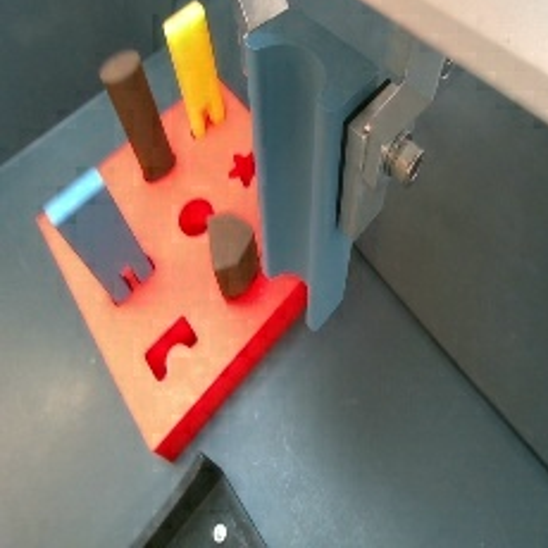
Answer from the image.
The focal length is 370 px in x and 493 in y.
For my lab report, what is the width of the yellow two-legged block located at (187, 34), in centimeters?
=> ~3.9 centimeters
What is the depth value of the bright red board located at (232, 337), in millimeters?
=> ~321 millimeters
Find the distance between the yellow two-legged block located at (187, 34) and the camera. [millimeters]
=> ~340 millimeters
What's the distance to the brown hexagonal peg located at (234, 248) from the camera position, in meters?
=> ~0.298 meters
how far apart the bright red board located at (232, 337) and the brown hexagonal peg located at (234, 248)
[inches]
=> ~2.4 inches
